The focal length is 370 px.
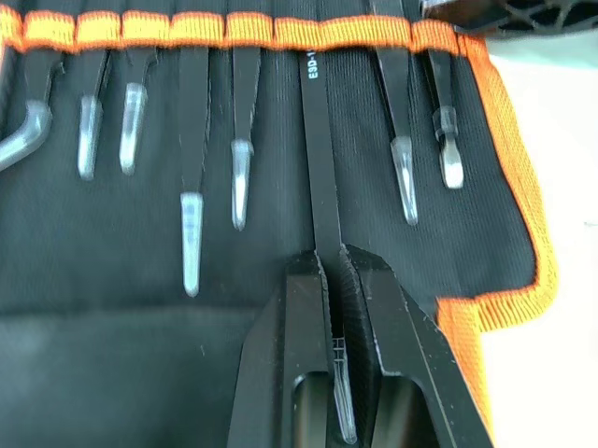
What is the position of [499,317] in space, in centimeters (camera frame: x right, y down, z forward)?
(5.3, 2.5, 9.6)

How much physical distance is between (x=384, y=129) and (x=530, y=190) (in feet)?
0.153

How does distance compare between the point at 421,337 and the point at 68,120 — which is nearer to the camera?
the point at 421,337

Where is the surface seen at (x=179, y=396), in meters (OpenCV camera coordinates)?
(-0.029, 0.043, 0.090)

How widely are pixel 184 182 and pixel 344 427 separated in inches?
2.88

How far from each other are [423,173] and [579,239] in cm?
5.2

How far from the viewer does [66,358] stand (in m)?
0.092

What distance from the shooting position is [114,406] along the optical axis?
0.290 feet

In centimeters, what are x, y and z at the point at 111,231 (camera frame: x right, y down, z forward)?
(-5.1, 0.2, 10.0)

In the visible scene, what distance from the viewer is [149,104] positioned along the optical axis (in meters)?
0.110

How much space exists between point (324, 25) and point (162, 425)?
123 millimetres

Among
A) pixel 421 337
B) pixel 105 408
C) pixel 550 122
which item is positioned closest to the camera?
pixel 421 337

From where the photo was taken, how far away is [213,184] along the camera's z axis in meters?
0.104

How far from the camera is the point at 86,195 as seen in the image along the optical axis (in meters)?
0.102

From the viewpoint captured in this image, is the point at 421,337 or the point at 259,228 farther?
the point at 259,228

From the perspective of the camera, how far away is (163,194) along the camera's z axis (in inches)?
4.03

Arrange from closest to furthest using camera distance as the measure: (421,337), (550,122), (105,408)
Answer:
1. (421,337)
2. (105,408)
3. (550,122)

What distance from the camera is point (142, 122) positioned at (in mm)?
108

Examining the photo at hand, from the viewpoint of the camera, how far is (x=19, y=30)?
11.1 centimetres

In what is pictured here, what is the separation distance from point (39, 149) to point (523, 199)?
141mm

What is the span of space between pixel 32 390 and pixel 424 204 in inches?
4.47

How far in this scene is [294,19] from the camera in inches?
4.61

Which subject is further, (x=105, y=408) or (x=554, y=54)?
(x=554, y=54)
